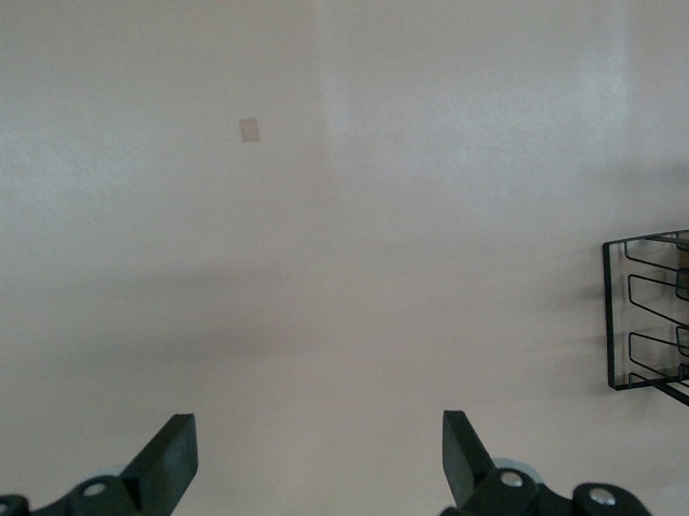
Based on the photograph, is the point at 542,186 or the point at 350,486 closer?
the point at 542,186

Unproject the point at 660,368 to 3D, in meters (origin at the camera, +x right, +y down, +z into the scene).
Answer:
(0.471, 0.159, 0.623)

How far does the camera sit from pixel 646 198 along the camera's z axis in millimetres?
583

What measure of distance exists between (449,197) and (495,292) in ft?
0.505

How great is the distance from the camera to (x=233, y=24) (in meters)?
0.525

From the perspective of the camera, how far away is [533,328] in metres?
0.609

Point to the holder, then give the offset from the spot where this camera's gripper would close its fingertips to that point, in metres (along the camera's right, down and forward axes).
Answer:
[644,315], offset (0.447, 0.016, 0.445)

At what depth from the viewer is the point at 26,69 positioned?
52.5cm

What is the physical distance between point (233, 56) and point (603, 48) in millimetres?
486

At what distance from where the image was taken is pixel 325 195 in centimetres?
56.6

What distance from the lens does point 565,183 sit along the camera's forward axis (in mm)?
575

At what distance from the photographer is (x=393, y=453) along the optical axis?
0.633 meters

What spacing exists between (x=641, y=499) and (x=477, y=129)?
639mm

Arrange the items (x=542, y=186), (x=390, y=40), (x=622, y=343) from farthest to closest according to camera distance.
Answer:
1. (x=622, y=343)
2. (x=542, y=186)
3. (x=390, y=40)

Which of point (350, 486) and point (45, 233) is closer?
point (45, 233)

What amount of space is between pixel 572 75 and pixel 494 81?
0.105 m

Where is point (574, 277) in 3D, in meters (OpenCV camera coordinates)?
(0.327, 0.022, 0.598)

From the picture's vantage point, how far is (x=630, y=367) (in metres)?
0.621
